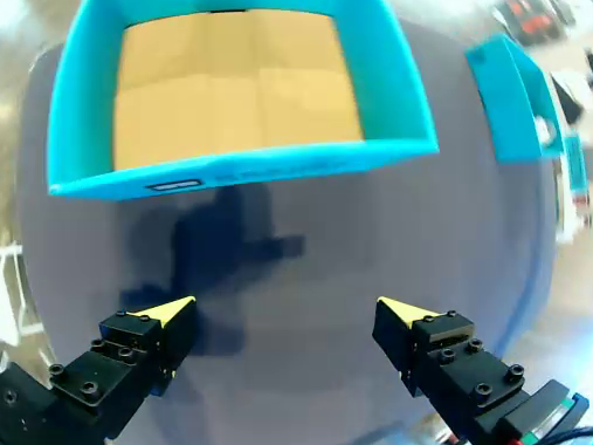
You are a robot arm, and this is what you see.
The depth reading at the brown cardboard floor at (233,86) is 12 inches.
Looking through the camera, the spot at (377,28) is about 9 inches away.
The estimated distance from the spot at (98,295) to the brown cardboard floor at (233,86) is 14 inches.
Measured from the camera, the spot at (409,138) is 10 inches away.
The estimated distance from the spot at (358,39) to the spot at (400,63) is 4 inches.
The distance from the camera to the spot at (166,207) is 11 inches.
